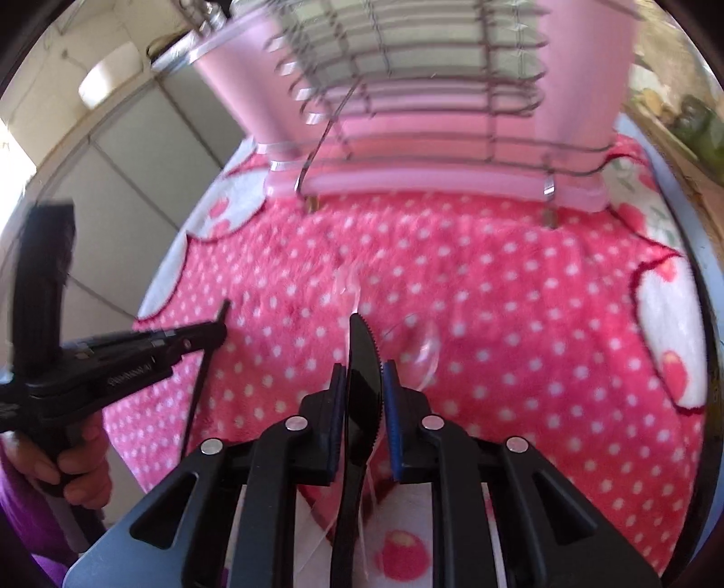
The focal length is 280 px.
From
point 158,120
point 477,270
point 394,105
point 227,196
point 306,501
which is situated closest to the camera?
point 306,501

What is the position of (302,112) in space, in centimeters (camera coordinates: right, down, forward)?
(-4.3, -13.2, 16.2)

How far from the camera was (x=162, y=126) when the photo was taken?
2.179 ft

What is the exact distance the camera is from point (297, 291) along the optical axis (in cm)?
18.7

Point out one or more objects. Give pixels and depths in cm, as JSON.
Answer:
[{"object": "black plastic knife", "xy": [362, 375], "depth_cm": 12.5}]

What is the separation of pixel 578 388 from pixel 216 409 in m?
0.224

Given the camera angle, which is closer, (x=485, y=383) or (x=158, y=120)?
(x=485, y=383)

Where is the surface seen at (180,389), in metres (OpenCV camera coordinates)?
(-0.146, 0.073, 0.180)

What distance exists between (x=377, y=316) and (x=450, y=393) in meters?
0.061

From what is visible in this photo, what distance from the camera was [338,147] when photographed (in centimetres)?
18.9

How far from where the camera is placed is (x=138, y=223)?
66.2 cm

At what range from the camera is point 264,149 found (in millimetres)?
186

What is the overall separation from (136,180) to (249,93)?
0.860 meters

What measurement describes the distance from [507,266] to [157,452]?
297 mm

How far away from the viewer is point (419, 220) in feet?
0.604

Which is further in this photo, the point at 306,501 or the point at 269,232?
the point at 269,232

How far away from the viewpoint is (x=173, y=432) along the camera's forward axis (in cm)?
16.1

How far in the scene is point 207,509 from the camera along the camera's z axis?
0.042 meters
